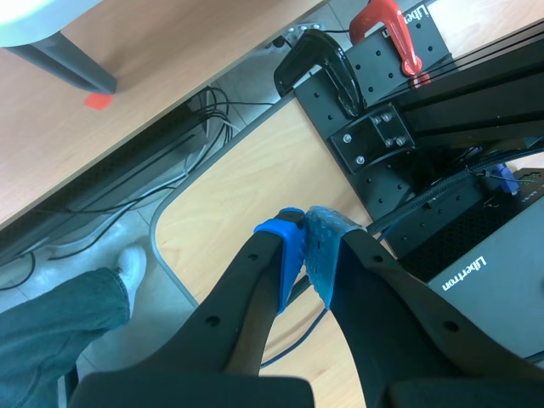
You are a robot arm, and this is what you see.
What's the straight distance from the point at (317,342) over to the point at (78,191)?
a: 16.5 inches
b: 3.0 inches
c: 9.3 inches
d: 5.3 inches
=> a: 16.5 inches
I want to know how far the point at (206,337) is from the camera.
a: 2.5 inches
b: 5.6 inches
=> a: 2.5 inches
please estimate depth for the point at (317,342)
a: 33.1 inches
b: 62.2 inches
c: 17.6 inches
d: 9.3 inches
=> c: 17.6 inches
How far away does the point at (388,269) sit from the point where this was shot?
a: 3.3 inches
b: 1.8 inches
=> a: 3.3 inches
